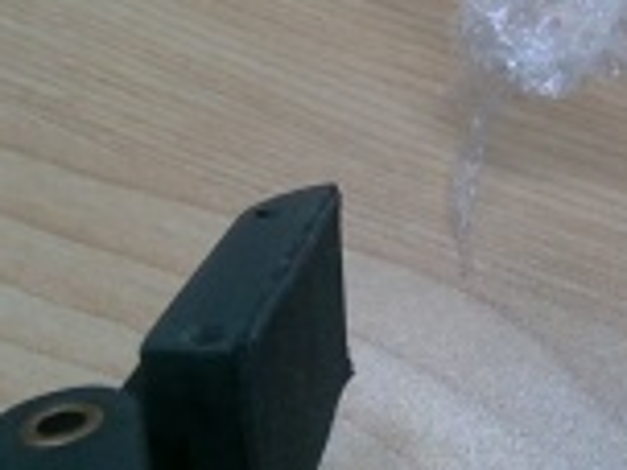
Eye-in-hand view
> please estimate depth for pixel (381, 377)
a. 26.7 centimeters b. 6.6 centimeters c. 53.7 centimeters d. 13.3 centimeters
d.
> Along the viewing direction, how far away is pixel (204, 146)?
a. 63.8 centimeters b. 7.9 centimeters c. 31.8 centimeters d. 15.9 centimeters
d.
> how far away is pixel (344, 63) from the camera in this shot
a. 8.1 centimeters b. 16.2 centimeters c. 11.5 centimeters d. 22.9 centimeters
b.
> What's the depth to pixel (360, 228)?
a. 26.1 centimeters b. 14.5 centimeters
b.
